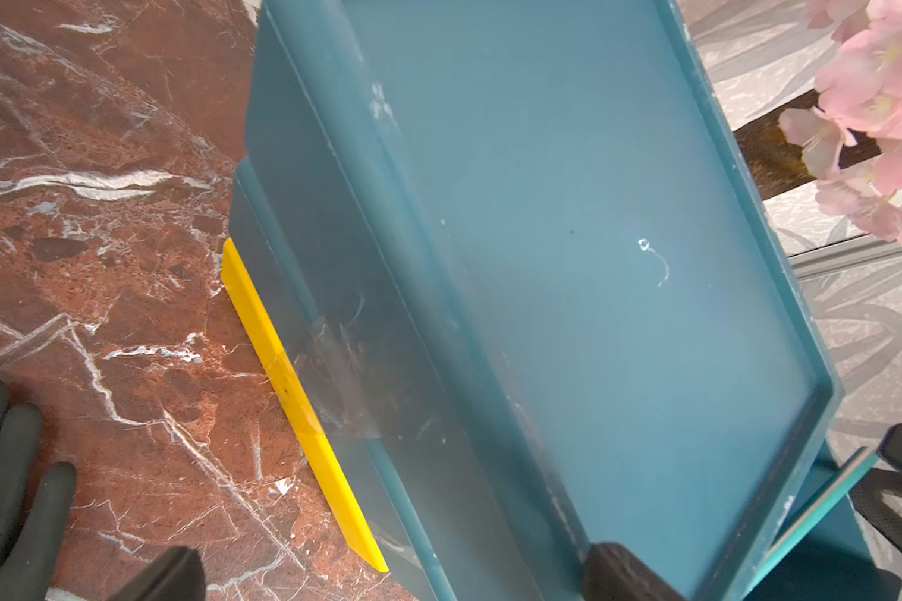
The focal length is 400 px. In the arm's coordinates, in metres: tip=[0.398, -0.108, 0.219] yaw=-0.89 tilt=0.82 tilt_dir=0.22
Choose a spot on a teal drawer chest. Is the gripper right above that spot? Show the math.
Teal drawer chest: at (565, 262)
Going straight down, the gripper lands at: (261, 486)
Gap right in the image ~ 0.052 m
Gap up in the image ~ 0.077 m
Image right, in the arm's axes = (cos(yaw), sin(yaw)) = (cos(-0.89), sin(-0.89)) = (0.629, -0.777)
Image up, in the arm's axes = (-sin(yaw), cos(yaw)) = (0.777, 0.629)
Move = gap right * image right + gap up * image up = 0.052 * (0.629, -0.777) + 0.077 * (0.777, 0.629) = (0.093, 0.008) m
New position = tip + move = (0.398, -0.108) + (0.093, 0.008) = (0.491, -0.100) m
Distance to move = sqrt(0.093**2 + 0.008**2) = 0.093 m
Lined up (within 0.02 m)? 0.093 >= 0.02, so no
